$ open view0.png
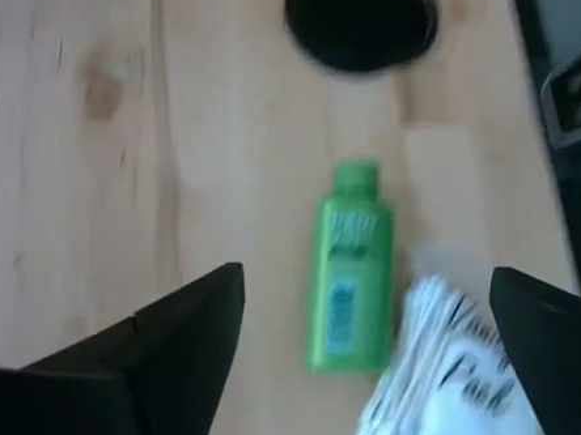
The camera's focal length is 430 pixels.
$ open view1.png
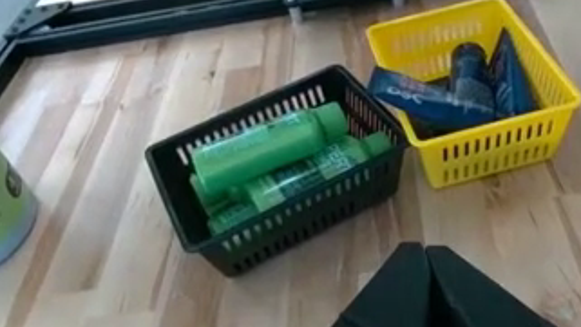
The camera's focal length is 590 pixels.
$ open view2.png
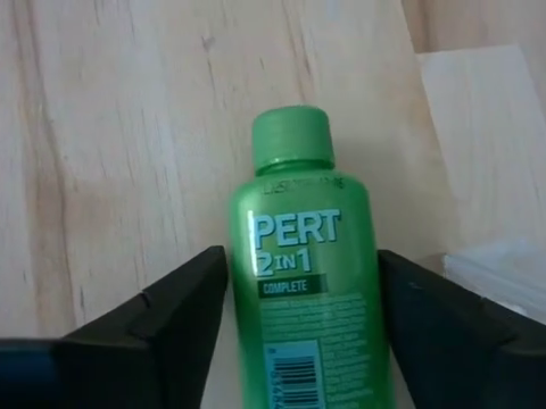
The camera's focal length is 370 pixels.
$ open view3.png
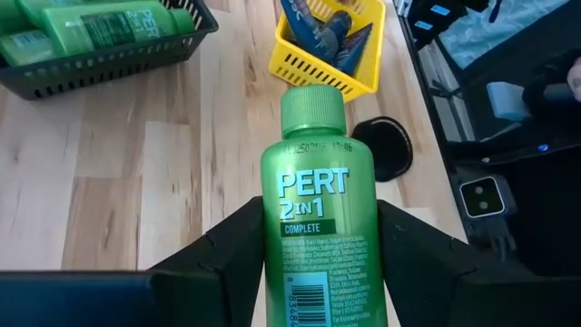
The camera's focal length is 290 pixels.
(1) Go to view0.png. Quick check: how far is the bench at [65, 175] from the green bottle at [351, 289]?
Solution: 14.0 centimeters
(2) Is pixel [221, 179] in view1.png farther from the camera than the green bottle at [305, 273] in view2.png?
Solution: yes
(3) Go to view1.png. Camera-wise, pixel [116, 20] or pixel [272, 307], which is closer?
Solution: pixel [272, 307]
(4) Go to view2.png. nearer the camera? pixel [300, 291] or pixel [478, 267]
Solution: pixel [300, 291]
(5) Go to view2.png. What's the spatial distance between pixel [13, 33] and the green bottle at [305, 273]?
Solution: 10.8 centimeters
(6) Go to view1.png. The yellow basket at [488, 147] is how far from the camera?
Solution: 36.8 centimeters
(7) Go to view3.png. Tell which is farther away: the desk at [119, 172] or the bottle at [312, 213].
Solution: the desk
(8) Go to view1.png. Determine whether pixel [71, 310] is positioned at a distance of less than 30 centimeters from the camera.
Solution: no
